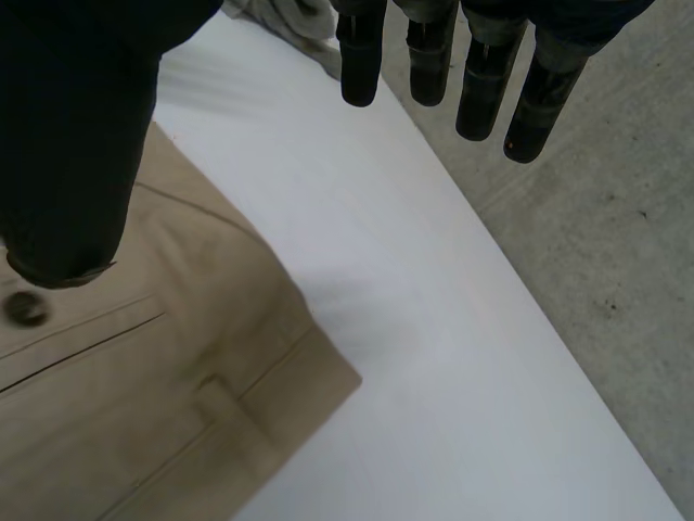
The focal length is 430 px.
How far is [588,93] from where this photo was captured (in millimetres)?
536

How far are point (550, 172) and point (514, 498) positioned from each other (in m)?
0.41

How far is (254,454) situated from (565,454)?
1.094ft

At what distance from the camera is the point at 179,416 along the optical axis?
8.68 inches

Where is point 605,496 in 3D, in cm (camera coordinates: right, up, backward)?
(25.7, -23.5, -41.4)

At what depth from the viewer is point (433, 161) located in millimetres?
666

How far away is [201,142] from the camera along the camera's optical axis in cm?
35.7

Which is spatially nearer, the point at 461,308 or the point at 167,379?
the point at 167,379

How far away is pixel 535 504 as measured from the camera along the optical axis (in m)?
0.34

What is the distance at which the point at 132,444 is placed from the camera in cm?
20.0

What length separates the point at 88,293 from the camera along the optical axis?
228 millimetres

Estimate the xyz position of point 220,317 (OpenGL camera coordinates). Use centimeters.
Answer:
(-7.6, -3.8, -26.7)

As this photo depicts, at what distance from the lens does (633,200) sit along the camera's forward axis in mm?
508

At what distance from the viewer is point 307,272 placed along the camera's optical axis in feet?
1.11

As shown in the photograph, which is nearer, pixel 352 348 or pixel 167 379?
pixel 167 379

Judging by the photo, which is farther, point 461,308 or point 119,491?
point 461,308

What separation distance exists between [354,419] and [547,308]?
1.335ft

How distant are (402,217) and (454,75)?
312mm

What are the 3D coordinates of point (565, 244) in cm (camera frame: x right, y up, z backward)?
(29.5, 1.6, -56.5)

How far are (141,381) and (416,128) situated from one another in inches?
23.99

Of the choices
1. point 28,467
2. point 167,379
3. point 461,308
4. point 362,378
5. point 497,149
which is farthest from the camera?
point 497,149

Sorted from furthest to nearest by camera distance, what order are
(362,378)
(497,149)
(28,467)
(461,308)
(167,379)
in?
(497,149) → (461,308) → (362,378) → (167,379) → (28,467)

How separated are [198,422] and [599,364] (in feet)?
1.69
